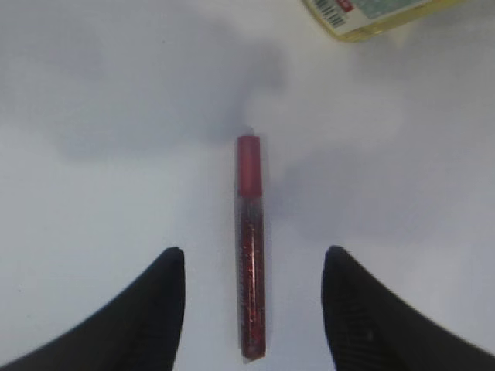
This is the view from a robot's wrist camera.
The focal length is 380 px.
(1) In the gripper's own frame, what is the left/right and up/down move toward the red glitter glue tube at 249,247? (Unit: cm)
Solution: 0.2 centimetres left, then 3.7 centimetres down
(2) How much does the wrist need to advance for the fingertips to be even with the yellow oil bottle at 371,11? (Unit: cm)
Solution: 9.2 centimetres
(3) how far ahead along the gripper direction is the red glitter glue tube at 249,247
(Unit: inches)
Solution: 2.9 inches
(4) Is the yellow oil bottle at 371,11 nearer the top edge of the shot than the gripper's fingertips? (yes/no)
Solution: yes
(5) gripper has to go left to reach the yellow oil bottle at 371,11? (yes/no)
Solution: no
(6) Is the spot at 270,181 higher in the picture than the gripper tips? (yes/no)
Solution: yes
